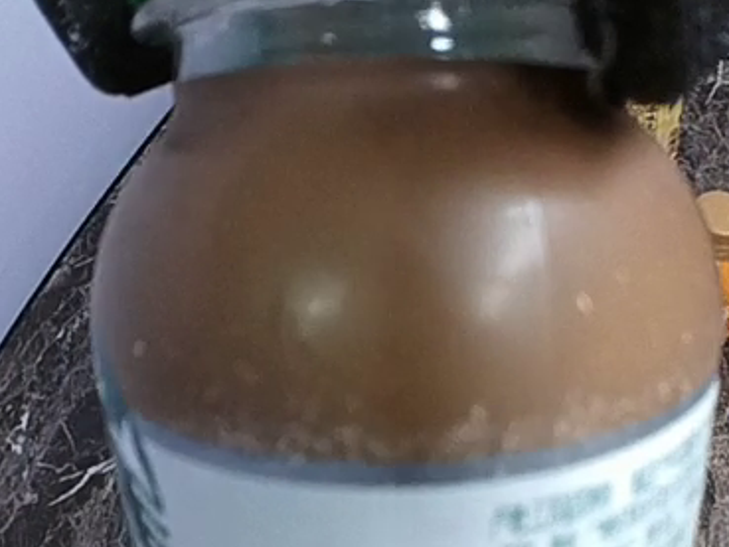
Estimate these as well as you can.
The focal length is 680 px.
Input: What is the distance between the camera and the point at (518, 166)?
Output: 4.9 cm
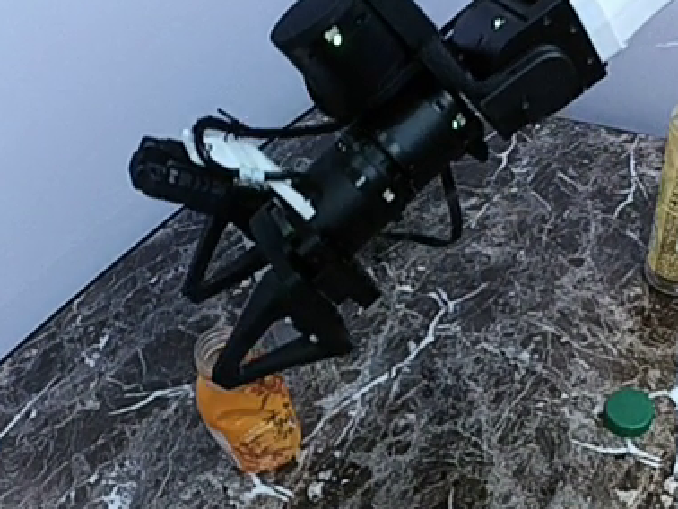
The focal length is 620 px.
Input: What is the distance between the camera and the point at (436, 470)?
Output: 42.2 cm
